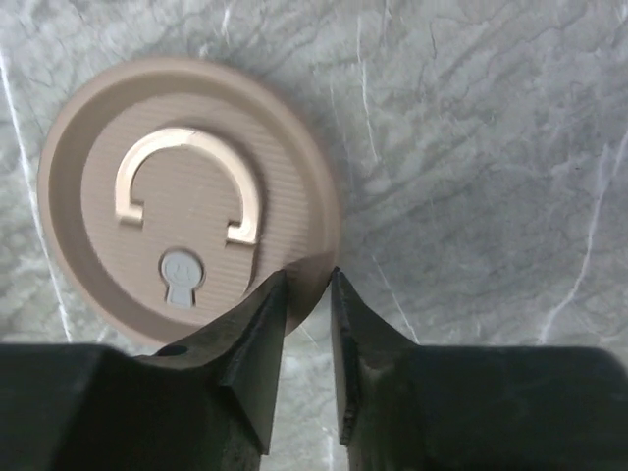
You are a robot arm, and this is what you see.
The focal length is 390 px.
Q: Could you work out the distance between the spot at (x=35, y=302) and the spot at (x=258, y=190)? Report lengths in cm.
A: Estimated: 13.1 centimetres.
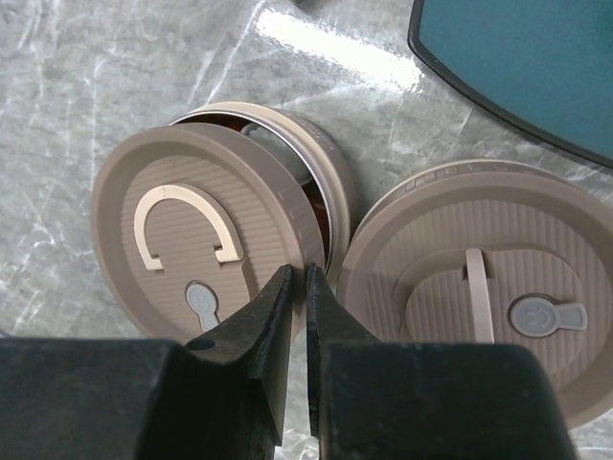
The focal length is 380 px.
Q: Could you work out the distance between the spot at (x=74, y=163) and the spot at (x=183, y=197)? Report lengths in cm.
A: Estimated: 16.7 centimetres.
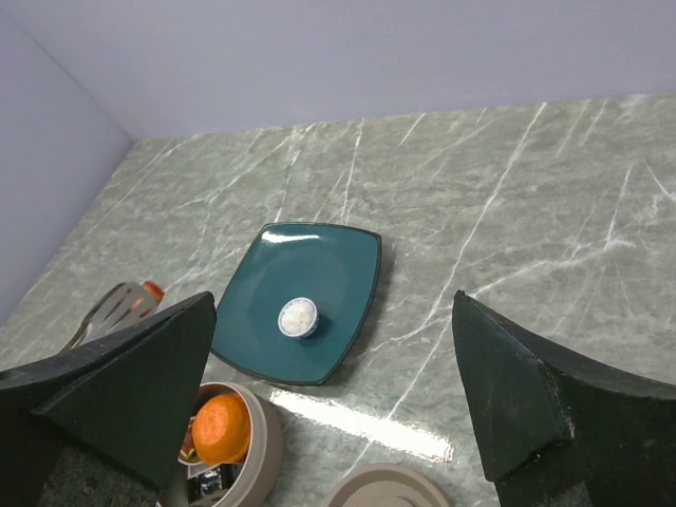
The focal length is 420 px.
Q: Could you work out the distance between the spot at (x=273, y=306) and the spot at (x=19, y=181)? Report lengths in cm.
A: Estimated: 58.1 centimetres.
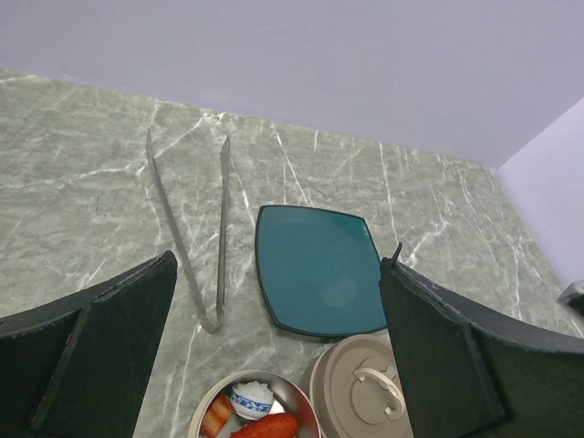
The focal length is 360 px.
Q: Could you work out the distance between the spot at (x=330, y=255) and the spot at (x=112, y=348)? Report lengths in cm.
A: Estimated: 40.6 centimetres.
